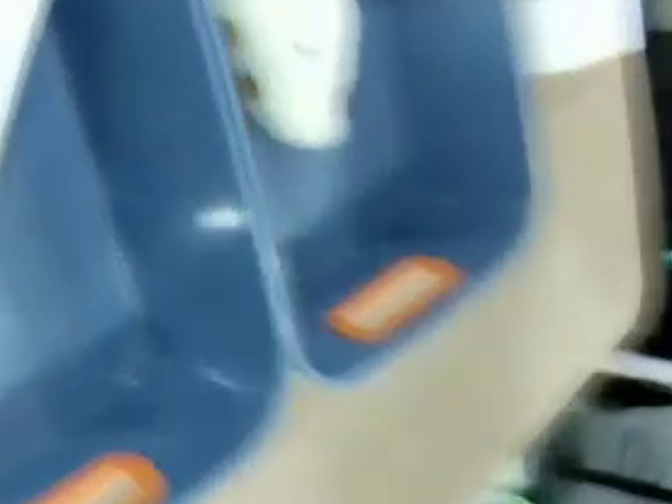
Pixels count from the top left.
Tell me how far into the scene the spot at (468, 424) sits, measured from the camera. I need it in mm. About 634 millimetres.
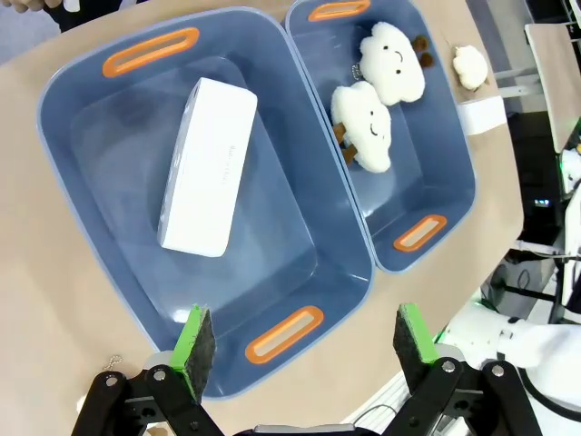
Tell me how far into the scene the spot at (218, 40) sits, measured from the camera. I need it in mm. About 271 millimetres.
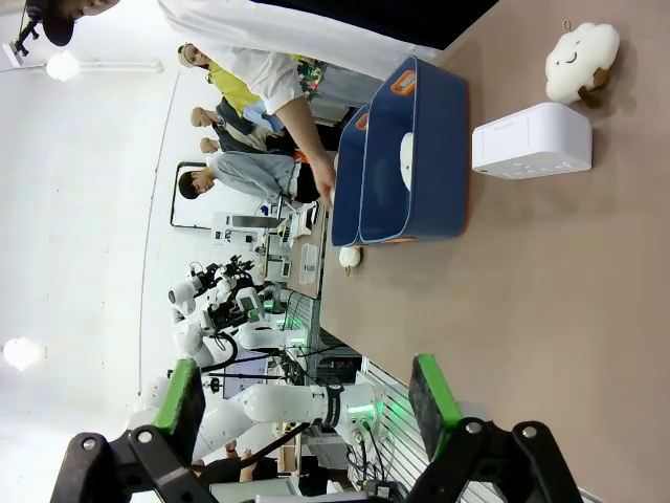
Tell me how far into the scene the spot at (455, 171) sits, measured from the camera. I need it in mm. About 499 millimetres.
